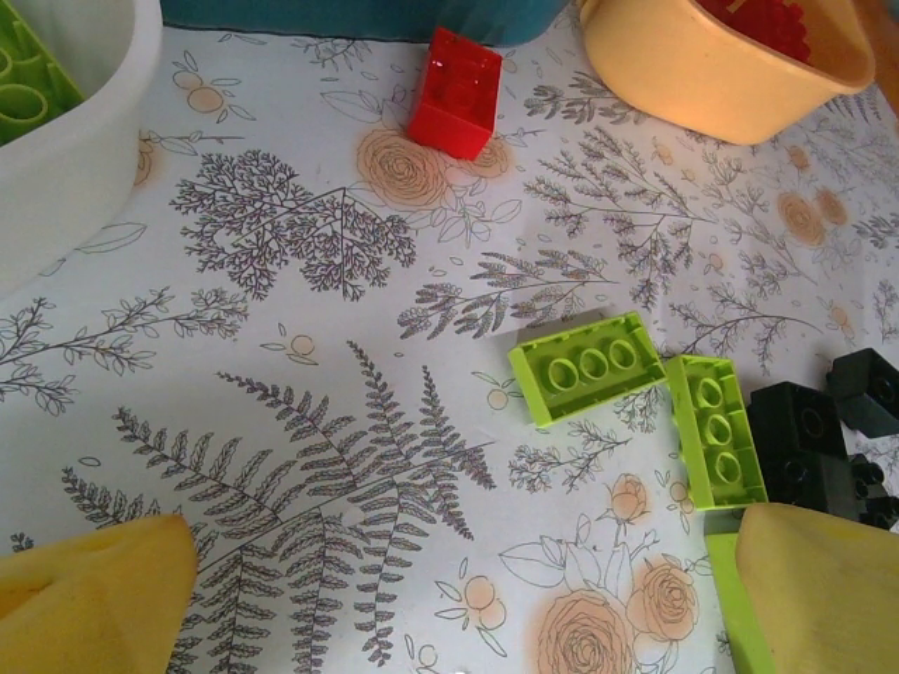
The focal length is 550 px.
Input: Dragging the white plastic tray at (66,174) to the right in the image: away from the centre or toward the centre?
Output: Toward the centre
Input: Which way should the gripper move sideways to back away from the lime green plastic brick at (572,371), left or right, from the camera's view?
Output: Left
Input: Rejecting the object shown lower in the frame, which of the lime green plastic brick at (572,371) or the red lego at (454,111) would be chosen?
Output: The red lego
